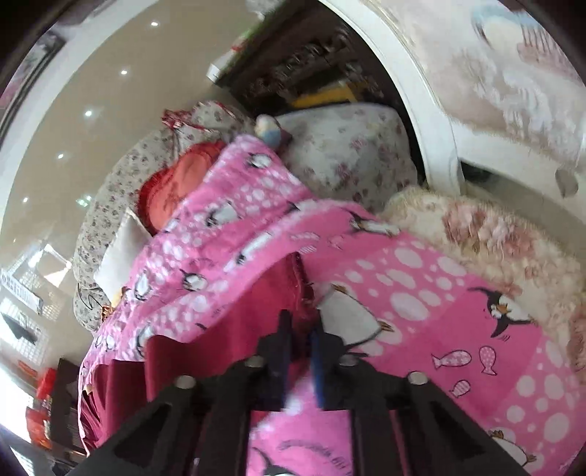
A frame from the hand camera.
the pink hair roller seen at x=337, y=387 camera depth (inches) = No pink hair roller visible
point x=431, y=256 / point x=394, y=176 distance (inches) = 11
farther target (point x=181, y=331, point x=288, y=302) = point x=181, y=331
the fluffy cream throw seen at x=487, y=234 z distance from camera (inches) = 6
